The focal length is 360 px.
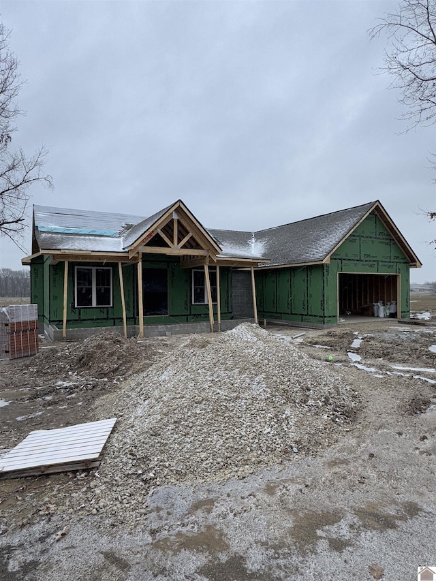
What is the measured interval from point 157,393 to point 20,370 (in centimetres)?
465

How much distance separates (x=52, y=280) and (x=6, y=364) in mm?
4851

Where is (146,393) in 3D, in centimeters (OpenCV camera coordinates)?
(-109, 158, 551)

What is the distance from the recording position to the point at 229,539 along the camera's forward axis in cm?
270

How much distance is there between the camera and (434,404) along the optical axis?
5.66m

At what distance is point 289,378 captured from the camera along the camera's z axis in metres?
5.74

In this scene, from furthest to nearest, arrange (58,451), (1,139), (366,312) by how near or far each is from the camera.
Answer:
(366,312) → (1,139) → (58,451)

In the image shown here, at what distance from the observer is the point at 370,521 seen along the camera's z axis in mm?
2889

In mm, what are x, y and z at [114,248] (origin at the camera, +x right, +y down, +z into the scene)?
(-3602, -1474, 12523)

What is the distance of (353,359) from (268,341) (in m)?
2.72

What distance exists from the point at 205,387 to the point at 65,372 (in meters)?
4.23

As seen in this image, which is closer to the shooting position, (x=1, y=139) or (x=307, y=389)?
(x=307, y=389)

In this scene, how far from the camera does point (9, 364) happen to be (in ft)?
29.1

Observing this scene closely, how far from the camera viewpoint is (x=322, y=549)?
2570 millimetres

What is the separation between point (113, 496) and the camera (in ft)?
10.7

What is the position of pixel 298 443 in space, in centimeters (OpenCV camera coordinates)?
(96, 182, 426)

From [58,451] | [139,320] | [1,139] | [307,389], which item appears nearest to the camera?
[58,451]

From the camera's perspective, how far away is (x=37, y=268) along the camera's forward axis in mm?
16281

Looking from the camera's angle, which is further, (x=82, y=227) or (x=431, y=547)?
(x=82, y=227)

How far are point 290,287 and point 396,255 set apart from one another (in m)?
6.16

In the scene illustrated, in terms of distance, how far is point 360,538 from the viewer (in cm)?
269

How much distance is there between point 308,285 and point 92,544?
15.1 metres

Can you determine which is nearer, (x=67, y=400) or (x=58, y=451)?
(x=58, y=451)
